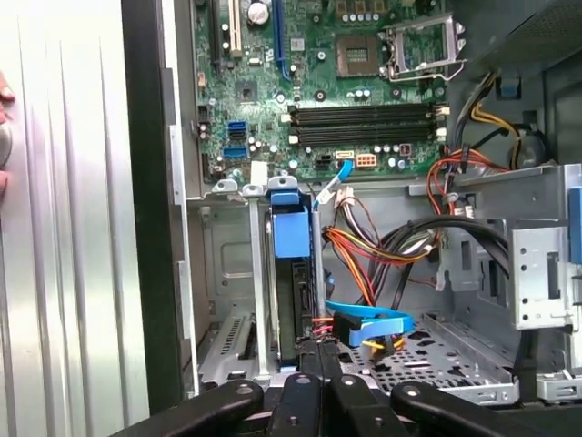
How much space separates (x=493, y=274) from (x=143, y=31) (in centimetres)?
36.8

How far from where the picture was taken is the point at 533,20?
248 mm

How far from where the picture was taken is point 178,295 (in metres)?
0.200

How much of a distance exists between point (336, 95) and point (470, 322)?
250mm

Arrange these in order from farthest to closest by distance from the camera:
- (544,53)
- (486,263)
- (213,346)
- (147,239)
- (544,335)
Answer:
(486,263), (544,53), (213,346), (544,335), (147,239)

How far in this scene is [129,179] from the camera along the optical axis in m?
0.365

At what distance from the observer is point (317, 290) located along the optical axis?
224 mm

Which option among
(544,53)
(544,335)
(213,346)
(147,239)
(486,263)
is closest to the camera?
(147,239)

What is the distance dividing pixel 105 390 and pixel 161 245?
0.871ft

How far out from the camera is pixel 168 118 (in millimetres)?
198

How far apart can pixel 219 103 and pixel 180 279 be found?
0.674 feet

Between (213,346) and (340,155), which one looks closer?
(213,346)

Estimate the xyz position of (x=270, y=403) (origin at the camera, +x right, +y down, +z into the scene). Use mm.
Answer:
(-6, 57, 113)

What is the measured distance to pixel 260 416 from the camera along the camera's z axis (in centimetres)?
10.8

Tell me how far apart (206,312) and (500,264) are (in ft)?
0.813

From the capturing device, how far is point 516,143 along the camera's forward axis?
1.026ft

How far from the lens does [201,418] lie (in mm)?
97

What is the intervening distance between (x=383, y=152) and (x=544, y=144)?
168 millimetres

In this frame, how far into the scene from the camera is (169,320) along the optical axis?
0.643 ft

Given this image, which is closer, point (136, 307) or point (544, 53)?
point (544, 53)

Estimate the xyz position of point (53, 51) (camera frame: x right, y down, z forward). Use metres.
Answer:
(-0.239, -0.172, 0.357)

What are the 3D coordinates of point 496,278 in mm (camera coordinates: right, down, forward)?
(210, 56, 364)

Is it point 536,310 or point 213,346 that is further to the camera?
point 213,346
